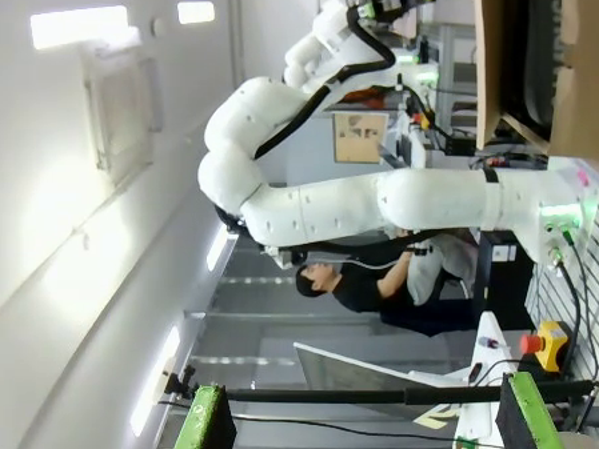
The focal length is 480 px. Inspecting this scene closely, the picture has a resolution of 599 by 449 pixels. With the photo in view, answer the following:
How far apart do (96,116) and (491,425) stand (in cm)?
246.2

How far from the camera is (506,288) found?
2.214m

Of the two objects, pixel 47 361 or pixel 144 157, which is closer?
pixel 47 361

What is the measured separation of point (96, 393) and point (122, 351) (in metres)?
0.370

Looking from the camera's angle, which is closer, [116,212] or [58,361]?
[58,361]

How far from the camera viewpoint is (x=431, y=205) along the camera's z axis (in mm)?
820

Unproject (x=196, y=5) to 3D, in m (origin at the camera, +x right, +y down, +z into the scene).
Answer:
(-0.933, -1.958, 3.988)

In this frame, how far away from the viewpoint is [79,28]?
233.1 centimetres

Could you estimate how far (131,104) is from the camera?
294.2 cm

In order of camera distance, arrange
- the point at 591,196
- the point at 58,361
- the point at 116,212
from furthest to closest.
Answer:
the point at 116,212
the point at 58,361
the point at 591,196

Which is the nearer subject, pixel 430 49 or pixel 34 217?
pixel 34 217

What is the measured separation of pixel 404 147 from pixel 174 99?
181.2 centimetres

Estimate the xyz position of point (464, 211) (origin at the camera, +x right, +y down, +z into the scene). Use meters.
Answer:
(0.296, -0.027, 0.838)

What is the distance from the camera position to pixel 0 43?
1.743 m

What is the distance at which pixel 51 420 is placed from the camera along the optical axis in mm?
2081

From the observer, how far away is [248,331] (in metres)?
3.958

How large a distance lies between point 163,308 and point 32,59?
2.064m

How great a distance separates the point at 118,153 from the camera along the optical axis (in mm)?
2815

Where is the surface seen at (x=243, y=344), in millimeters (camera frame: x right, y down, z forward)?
(-458, 956, 3800)

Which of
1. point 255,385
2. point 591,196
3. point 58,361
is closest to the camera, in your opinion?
point 591,196

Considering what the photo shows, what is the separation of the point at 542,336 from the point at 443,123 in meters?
1.601

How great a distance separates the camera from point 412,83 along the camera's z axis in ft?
7.367

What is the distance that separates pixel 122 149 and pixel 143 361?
1411 mm
